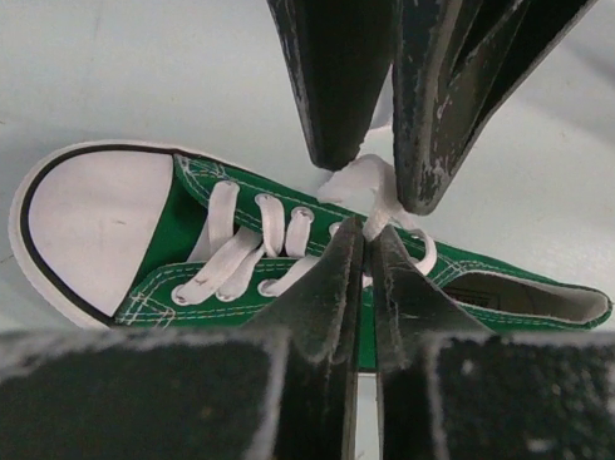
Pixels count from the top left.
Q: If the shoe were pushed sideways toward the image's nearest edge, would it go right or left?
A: left
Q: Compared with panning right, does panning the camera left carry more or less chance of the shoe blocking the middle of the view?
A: more
